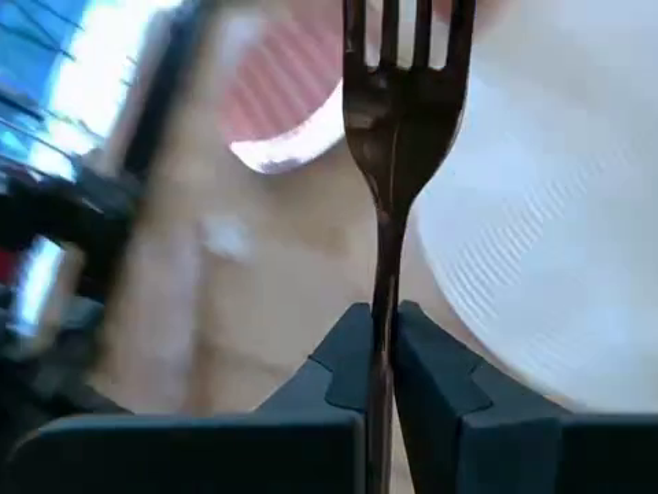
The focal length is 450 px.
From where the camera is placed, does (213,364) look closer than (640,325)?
No

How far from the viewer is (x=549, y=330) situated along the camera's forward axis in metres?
0.281

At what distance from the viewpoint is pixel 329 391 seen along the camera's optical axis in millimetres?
63

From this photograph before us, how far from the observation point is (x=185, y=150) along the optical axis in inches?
23.48

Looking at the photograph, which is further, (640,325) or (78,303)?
(78,303)

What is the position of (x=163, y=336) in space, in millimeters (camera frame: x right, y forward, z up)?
(-186, 508, -101)

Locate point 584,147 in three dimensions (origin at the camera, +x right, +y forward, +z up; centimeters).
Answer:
(17.8, 30.1, 6.9)

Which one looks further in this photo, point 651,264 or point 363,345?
point 651,264

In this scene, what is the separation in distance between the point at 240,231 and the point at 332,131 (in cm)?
14.7

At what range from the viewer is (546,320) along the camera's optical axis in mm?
283

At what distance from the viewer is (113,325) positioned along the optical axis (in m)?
0.576

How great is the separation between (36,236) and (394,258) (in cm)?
55.2

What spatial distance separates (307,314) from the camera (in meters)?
0.399

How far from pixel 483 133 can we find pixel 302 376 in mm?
326

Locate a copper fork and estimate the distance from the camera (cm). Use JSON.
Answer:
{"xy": [396, 95], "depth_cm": 9.1}

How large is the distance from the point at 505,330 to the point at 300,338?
0.176m

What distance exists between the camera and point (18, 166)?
0.542 m

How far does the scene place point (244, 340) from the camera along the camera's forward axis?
0.434m
